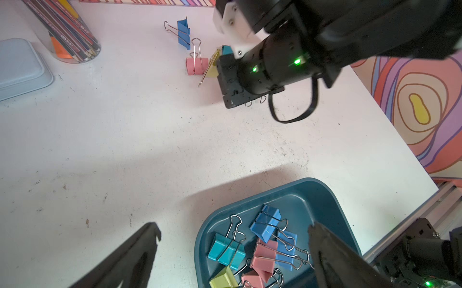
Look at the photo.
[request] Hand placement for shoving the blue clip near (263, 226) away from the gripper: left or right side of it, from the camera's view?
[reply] left
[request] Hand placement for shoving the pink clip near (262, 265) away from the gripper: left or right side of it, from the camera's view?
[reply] left
